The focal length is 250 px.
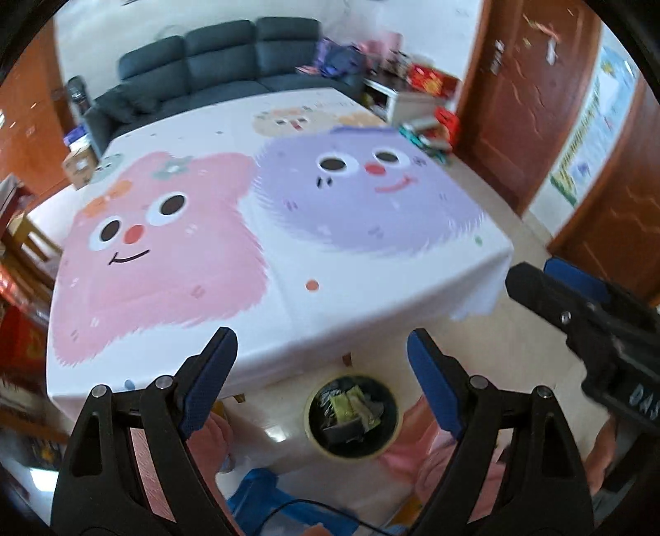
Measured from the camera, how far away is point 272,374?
0.794 ft

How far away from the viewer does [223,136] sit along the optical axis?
1.418 feet

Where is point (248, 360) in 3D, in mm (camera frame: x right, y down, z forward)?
(-68, 89, 207)

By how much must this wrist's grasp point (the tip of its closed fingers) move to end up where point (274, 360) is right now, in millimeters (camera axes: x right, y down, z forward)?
(-45, 57, 85)

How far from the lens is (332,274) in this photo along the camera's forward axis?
26.3 centimetres

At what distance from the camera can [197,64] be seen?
54.46 inches

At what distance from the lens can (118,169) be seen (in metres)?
0.373

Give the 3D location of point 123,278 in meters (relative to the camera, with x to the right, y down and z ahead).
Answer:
(-0.245, 0.022, 0.238)

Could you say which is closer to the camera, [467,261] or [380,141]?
[467,261]

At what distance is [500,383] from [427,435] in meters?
0.606

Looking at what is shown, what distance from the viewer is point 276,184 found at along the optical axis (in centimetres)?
34.4

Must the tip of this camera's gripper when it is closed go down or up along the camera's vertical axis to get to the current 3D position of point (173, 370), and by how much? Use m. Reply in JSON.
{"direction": "down", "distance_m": 0.068}

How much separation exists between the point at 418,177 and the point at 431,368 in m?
0.363

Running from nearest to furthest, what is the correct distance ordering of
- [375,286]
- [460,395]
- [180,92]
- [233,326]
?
[460,395] < [233,326] < [375,286] < [180,92]

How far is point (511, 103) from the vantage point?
1276 mm

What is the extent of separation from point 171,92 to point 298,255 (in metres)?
2.100

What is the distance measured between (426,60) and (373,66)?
0.529 m

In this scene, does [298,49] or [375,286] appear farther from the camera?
[298,49]

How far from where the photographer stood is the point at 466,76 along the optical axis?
4.504 feet

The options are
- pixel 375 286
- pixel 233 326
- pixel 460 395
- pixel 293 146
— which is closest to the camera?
pixel 460 395

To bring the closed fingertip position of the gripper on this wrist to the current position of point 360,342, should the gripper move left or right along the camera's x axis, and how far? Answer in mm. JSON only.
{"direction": "right", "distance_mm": 41}

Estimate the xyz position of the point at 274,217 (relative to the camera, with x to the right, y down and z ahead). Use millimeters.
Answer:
(-60, -52, 305)

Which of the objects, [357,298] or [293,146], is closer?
[357,298]

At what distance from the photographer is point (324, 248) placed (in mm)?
282

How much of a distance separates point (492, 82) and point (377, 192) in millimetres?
2103

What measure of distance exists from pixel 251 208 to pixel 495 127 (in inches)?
86.54

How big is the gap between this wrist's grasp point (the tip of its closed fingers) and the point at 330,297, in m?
0.117
